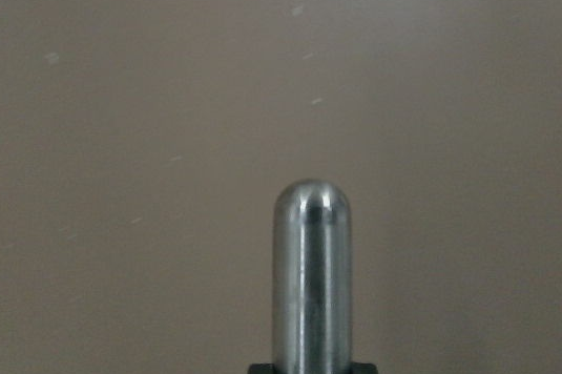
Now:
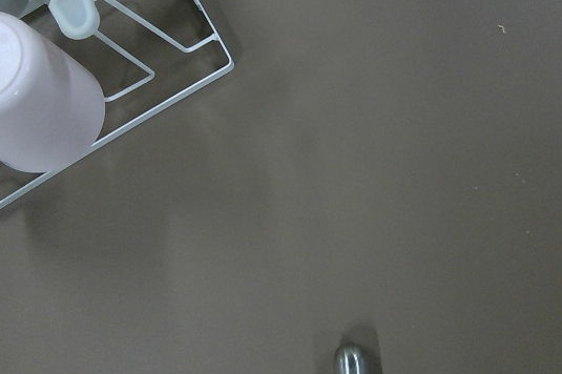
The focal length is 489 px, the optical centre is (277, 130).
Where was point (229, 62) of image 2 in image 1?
out of view
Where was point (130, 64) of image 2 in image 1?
out of view
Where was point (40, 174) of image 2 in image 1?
out of view
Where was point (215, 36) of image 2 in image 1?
out of view
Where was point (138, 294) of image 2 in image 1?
out of view
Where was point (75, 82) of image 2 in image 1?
out of view
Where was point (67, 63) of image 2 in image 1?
out of view
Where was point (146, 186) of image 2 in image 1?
out of view
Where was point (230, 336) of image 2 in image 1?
out of view
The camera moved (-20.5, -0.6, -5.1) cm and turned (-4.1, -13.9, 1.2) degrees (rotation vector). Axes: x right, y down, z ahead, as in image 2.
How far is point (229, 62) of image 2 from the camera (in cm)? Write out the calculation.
Same point in image 1: out of view, so can't triangulate
Estimated depth ≈ 38.6 cm
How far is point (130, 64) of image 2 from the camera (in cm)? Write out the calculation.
Same point in image 1: out of view, so can't triangulate
Estimated depth ≈ 39.1 cm
